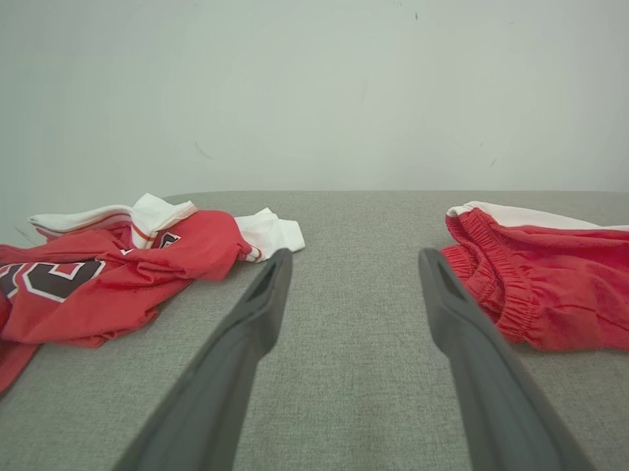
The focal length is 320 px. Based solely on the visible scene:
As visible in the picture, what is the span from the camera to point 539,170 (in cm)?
57.7

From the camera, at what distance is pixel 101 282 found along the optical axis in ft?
0.820

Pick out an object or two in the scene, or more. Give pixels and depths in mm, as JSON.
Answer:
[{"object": "jersey", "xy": [96, 274], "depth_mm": 259}, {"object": "shorts", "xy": [607, 288], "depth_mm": 181}]

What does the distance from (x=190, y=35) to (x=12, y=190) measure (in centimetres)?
49.7

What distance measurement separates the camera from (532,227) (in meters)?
0.245

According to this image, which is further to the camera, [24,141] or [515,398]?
[24,141]

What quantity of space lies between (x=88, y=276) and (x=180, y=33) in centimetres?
45.3

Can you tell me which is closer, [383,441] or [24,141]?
[383,441]

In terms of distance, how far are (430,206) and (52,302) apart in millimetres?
363

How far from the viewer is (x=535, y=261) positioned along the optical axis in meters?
0.217

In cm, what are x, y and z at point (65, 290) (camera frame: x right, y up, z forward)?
(-17.9, -3.9, 24.5)

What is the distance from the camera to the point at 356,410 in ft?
0.590

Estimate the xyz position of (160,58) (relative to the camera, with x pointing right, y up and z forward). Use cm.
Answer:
(-25.7, 29.7, 54.7)

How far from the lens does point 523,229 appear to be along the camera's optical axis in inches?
9.33

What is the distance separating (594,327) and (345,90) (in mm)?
494

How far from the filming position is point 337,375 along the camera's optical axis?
0.650ft

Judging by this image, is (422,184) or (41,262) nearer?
(41,262)

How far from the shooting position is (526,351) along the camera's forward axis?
7.68 inches
